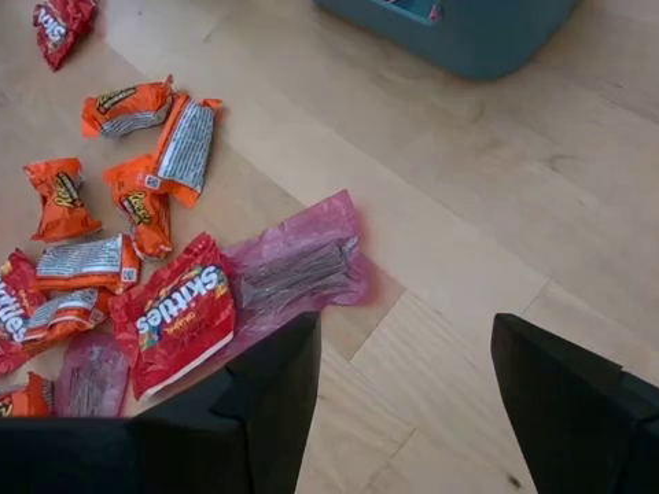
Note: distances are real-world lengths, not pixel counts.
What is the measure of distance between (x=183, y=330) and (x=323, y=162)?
0.416 feet

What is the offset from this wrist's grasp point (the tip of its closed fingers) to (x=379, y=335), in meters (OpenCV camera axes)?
(0.006, 0.026, 0.117)

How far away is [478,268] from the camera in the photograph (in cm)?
21.6

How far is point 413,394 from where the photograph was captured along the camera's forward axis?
21.0cm

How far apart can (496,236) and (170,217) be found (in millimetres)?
207

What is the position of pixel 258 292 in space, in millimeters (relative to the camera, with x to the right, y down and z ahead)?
(-39, 26, 255)

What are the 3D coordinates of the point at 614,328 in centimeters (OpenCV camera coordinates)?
(12.6, 3.6, 18.5)

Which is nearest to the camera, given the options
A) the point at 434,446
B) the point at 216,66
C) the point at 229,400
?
the point at 229,400

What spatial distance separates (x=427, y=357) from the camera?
21.2 cm

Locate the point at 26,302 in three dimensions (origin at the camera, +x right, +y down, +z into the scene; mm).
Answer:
(-202, 37, 313)

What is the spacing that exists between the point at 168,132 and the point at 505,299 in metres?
0.23

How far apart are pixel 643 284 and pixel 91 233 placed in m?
0.33

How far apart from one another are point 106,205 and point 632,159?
33.0 cm

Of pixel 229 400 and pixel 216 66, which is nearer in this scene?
pixel 229 400

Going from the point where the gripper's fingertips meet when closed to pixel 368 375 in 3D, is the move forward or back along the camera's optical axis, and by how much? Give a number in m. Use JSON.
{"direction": "forward", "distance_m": 0.113}

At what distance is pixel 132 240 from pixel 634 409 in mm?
294

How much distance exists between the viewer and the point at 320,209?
0.829 feet

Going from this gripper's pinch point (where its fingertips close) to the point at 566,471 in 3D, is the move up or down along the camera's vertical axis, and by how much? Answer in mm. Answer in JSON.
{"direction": "down", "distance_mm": 19}

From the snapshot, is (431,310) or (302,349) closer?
(302,349)

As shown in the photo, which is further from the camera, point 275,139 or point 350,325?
point 275,139

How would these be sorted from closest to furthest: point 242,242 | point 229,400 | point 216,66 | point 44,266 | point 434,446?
point 229,400, point 434,446, point 242,242, point 44,266, point 216,66

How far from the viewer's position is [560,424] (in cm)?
7.2

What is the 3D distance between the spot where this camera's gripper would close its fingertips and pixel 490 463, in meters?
0.12

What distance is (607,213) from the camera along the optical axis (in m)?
0.20

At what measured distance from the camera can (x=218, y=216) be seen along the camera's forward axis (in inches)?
11.34

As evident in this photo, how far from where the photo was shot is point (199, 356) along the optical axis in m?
0.25

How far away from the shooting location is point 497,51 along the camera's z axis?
0.21m
